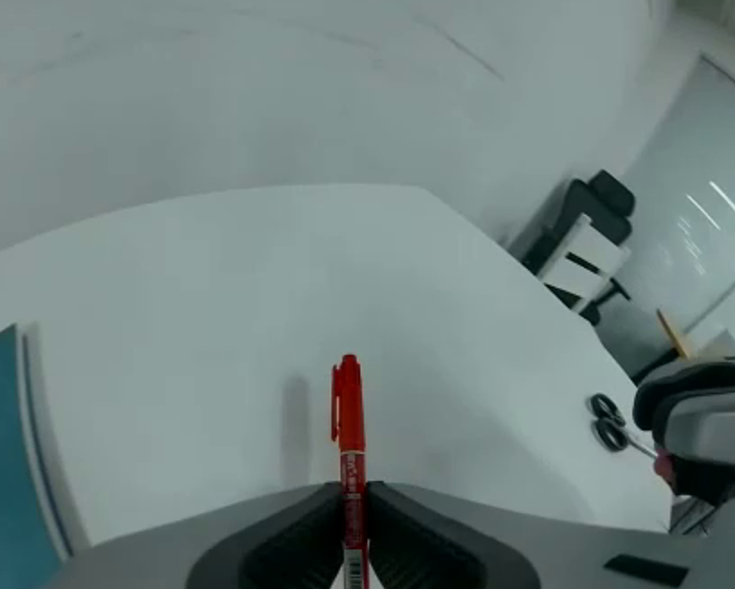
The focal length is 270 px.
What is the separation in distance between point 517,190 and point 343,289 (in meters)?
1.405

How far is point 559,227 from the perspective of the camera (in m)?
1.549

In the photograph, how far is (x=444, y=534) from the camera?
5.3 cm

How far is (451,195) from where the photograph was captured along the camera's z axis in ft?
3.206

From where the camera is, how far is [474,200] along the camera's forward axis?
1102mm

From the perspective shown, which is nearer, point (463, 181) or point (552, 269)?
point (552, 269)

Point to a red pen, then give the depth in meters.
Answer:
(346,418), 0.116 meters

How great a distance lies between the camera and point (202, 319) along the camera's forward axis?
0.159 metres

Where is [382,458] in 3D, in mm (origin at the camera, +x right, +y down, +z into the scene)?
(9, 89, 131)

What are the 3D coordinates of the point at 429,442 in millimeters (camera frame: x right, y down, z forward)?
(39, 88, 147)

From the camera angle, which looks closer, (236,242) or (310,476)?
(310,476)

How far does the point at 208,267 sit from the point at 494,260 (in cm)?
35.8

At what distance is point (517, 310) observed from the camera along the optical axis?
301 millimetres

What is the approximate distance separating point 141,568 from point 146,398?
3.55 inches

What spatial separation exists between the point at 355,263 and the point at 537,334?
217mm

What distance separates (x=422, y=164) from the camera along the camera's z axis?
2.542 feet

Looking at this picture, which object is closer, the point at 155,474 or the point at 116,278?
the point at 155,474

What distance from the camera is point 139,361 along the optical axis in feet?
0.406
